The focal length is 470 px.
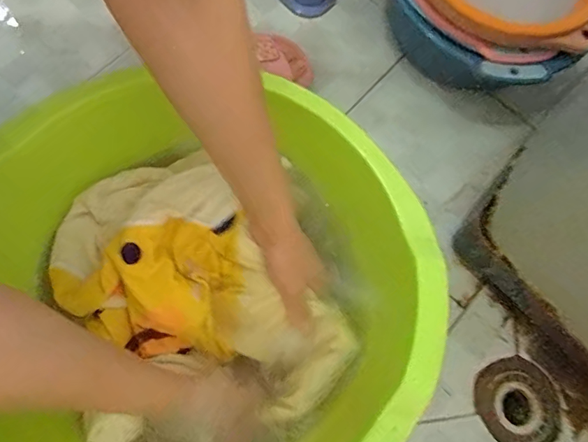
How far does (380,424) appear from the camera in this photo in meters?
0.420

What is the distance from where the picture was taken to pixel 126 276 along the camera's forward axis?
1.476 feet

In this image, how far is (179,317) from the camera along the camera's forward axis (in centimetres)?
46.5

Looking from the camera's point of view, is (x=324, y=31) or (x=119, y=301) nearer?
(x=119, y=301)

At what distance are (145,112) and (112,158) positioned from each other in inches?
2.84

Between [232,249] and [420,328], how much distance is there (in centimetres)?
19.6

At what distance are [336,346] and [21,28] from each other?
59.7 cm

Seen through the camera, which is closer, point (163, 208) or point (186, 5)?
point (186, 5)

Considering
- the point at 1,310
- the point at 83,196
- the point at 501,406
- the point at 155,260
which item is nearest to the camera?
the point at 1,310

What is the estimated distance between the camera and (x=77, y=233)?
1.628 feet

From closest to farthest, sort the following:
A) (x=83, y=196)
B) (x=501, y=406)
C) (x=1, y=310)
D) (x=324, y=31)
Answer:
(x=1, y=310) → (x=83, y=196) → (x=501, y=406) → (x=324, y=31)

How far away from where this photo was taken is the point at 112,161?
571 millimetres

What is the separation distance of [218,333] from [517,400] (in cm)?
38.3

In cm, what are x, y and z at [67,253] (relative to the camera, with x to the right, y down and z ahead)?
(-24.6, 3.5, 49.3)

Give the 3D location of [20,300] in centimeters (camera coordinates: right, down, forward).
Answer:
(-18.4, 5.3, 30.4)

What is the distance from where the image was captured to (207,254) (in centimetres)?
48.4

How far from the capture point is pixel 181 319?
46.6 cm

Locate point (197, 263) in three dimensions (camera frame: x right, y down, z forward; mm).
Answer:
(-102, 44, 483)

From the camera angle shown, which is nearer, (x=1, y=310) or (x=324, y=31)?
(x=1, y=310)

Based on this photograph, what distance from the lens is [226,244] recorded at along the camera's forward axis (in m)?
0.481

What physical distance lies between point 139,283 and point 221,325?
9.6 cm

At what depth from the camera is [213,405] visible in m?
0.425

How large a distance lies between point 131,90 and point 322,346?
38.1cm
